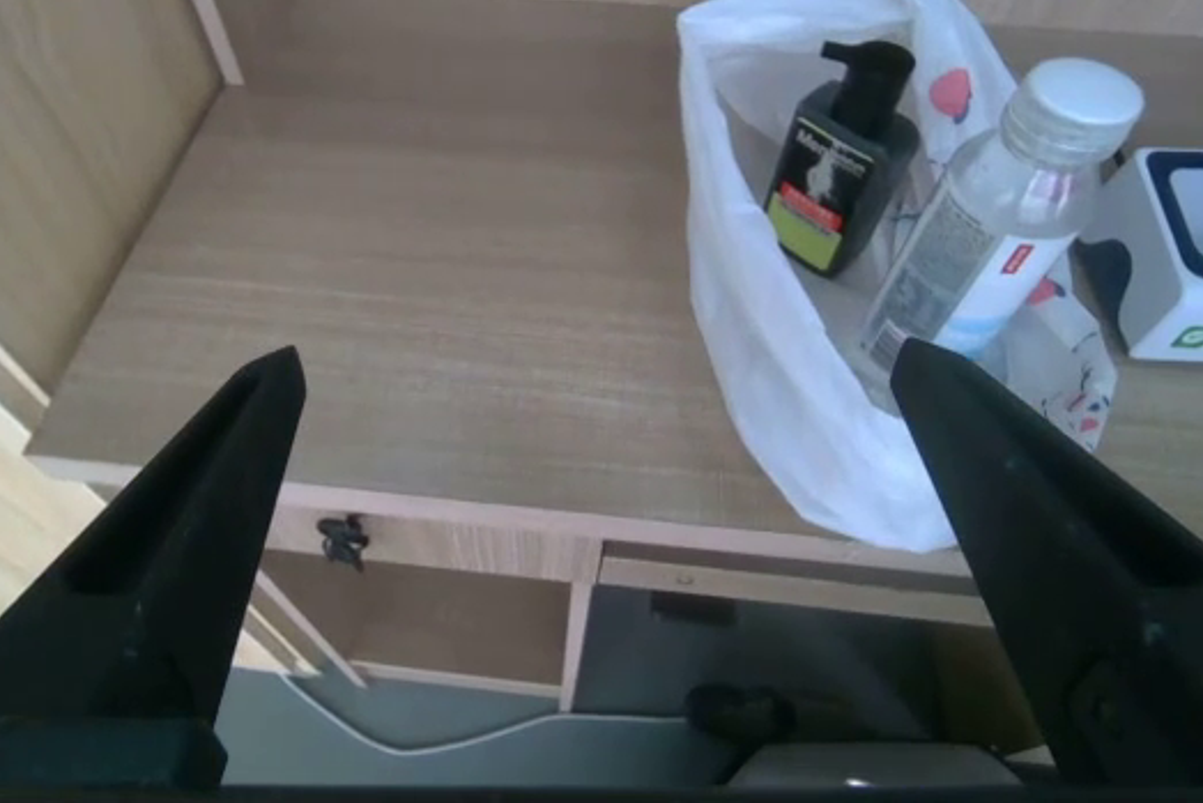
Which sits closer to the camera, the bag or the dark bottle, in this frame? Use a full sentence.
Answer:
Between the dark bottle and the bag, the nearer to the camera turns out to be the bag.
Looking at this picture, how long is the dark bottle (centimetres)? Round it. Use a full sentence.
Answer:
The maximum extent of the dark bottle is roughly 13 cm.
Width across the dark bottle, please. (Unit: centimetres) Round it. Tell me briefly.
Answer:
The dark bottle has a width of 7 cm.
